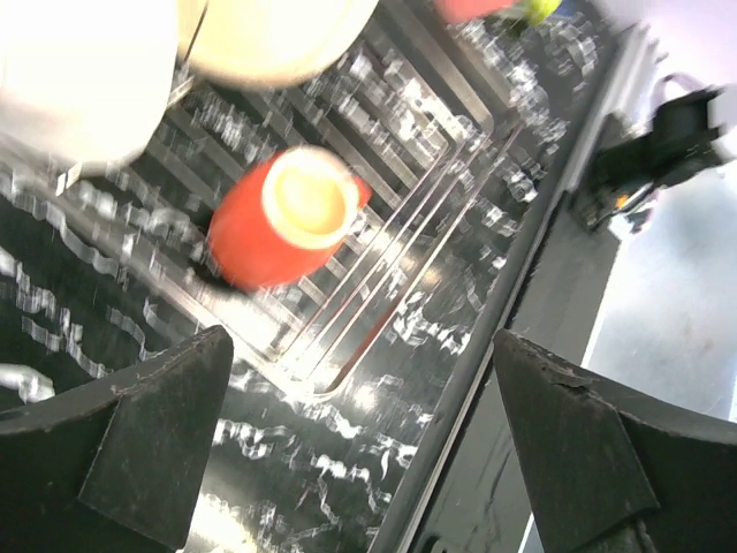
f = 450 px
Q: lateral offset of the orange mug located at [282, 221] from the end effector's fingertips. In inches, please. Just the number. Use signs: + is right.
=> -1.9
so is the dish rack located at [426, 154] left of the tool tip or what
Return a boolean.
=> false
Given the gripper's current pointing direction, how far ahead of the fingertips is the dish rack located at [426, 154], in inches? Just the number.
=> 13.0
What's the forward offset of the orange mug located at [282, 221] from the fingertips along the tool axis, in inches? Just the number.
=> 4.2
